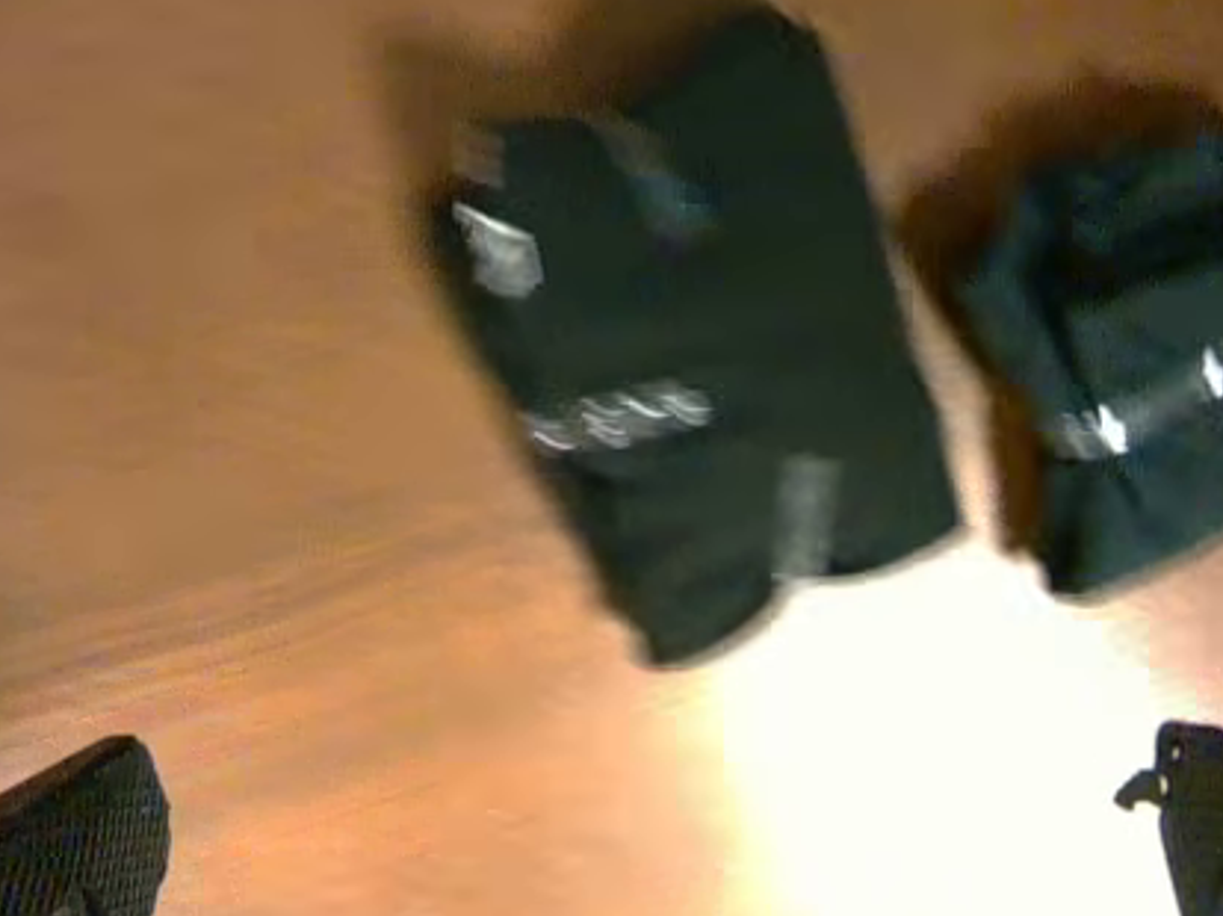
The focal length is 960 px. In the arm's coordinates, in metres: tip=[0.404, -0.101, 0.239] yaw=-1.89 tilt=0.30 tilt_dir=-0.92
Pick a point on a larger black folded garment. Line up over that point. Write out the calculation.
Larger black folded garment: at (704, 415)
Going straight down, the gripper lands at: (501, 413)
Gap right in the image ≈ 0.059 m
Gap up in the image ≈ 0.006 m
Image right, in the arm's axes = (cos(yaw), sin(yaw)) = (cos(-1.89), sin(-1.89)) = (-0.314, -0.949)
Image up, in the arm's axes = (-sin(yaw), cos(yaw)) = (0.949, -0.314)
Move = gap right × image right + gap up × image up = 0.059 × (-0.314, -0.949) + 0.006 × (0.949, -0.314) = (-0.013, -0.058) m
Goal = tip + move = (0.404, -0.101) + (-0.013, -0.058) = (0.391, -0.159) m
Length of the move = √((-0.013)² + (-0.058)²) = 0.059 m
Already lined up (within 0.02 m)? 0.059 ≥ 0.02, so no
